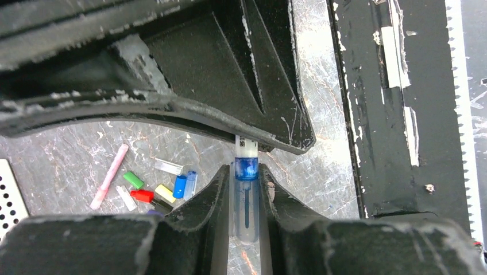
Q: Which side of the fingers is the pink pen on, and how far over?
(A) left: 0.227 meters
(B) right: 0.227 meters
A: (A)
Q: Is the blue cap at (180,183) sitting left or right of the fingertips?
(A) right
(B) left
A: (B)
